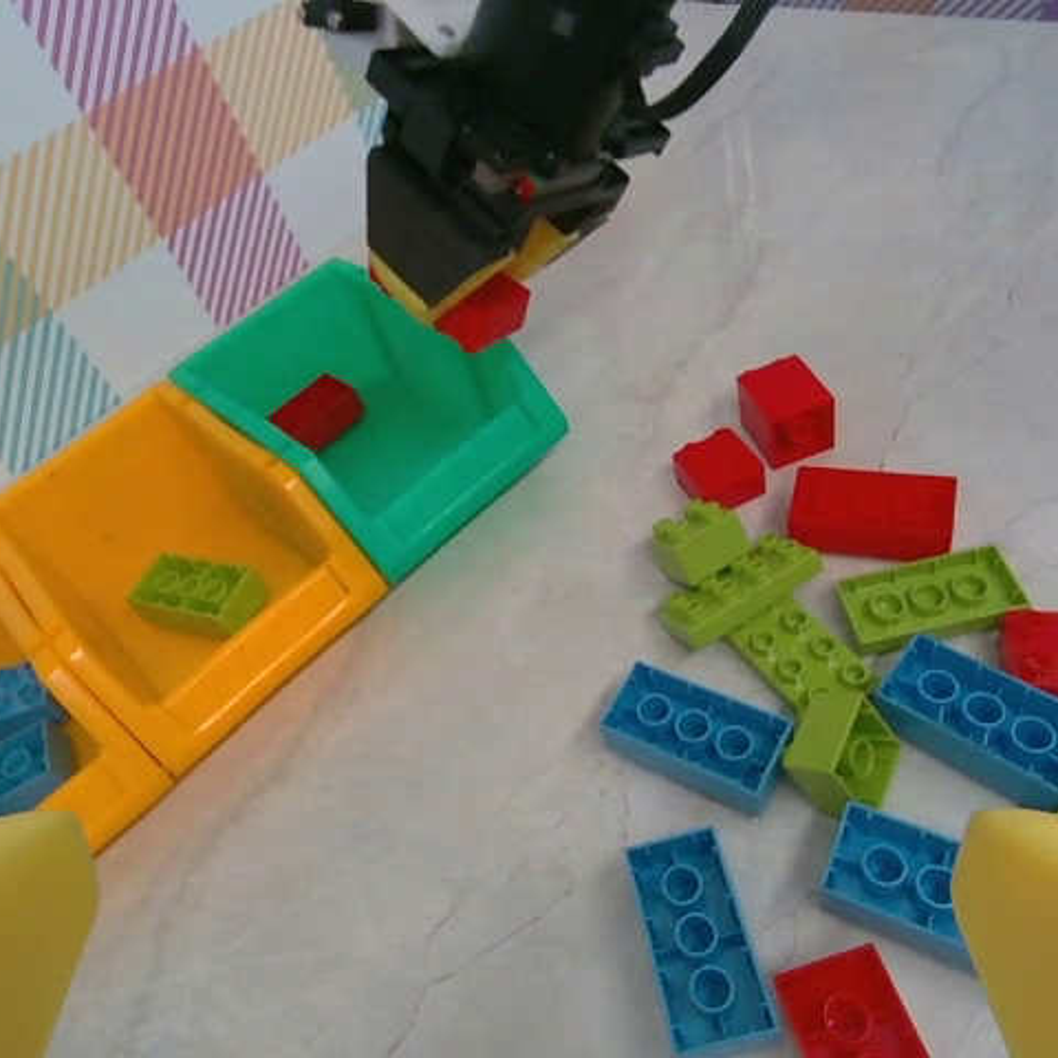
Grasp planning: width of the blue brick at <713, 743>? Answer in a sentence.
The physical width of the blue brick at <713, 743> comes out to 36 millimeters.
The length of the blue brick at <713, 743> is what? Answer in a sentence.
The longest measurement of the blue brick at <713, 743> is around 65 millimeters.
Distance between the red lego at <845, 1008> and the lime green brick at <697, 616> please
Answer in a sentence.
Measured point to point, the red lego at <845, 1008> and the lime green brick at <697, 616> are 144 millimeters apart.
